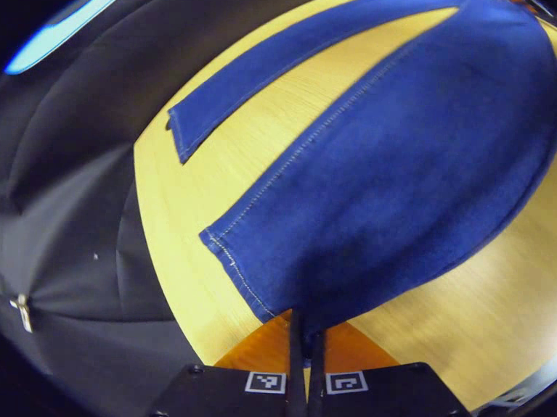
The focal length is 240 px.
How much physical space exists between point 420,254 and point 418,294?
0.082ft

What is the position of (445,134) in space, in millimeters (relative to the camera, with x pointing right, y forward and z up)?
(102, 111, 54)

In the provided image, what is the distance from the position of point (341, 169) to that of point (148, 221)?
0.765 ft

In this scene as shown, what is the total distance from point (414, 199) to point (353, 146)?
57 mm

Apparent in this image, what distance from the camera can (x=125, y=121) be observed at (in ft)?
1.221

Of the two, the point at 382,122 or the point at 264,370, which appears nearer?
the point at 264,370

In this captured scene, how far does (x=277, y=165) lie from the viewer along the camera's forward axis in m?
0.167

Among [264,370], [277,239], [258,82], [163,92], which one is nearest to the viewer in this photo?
[264,370]

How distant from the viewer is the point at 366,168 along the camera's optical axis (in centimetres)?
13.3

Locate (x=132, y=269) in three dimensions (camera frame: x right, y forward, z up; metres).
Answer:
(-0.400, 0.519, -0.183)

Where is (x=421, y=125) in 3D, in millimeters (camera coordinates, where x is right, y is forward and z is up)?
(91, 121, 62)

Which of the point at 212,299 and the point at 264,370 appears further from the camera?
the point at 212,299

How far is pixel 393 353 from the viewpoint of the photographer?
93 millimetres

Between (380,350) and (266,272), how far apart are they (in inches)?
3.50

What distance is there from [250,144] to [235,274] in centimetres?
12.3

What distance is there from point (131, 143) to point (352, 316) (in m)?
0.532

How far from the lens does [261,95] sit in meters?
0.218

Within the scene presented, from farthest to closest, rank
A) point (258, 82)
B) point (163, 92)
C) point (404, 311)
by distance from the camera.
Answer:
point (163, 92) → point (258, 82) → point (404, 311)

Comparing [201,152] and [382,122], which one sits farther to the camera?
[201,152]

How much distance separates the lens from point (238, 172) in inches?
7.57

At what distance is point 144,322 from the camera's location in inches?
18.26

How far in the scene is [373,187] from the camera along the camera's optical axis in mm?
126

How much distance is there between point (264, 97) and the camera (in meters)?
0.214
